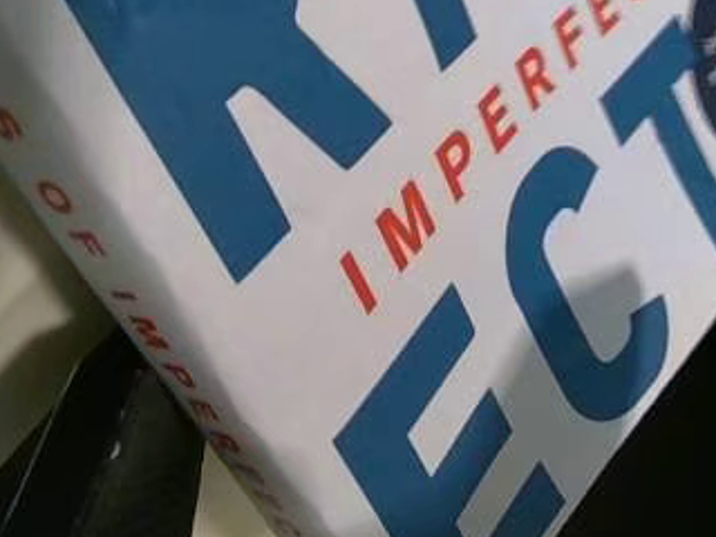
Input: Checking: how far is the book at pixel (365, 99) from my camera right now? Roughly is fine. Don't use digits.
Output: nine centimetres
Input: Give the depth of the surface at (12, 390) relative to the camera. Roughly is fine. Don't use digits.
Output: nine centimetres
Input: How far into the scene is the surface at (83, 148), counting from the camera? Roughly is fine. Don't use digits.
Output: seven centimetres
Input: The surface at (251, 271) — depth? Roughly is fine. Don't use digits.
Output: eight centimetres
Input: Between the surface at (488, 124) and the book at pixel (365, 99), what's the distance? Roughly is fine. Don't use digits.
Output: two centimetres
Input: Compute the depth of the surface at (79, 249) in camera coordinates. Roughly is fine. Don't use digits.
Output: eight centimetres
